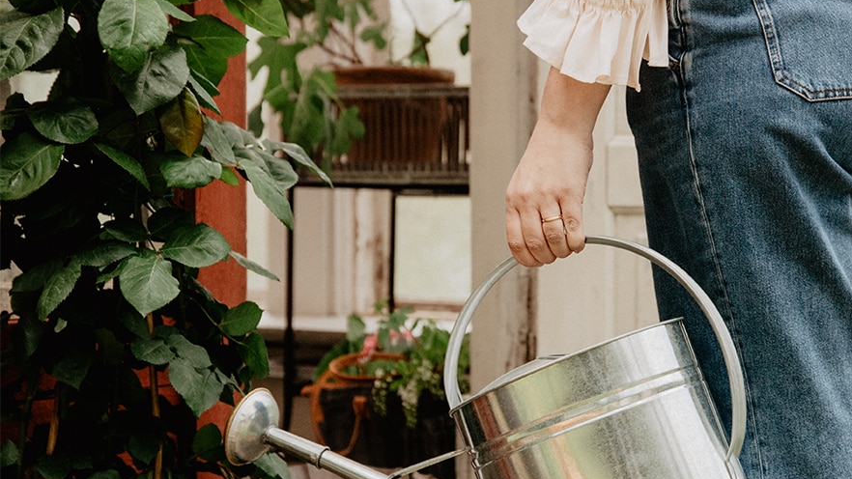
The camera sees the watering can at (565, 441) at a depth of 1.58 m.
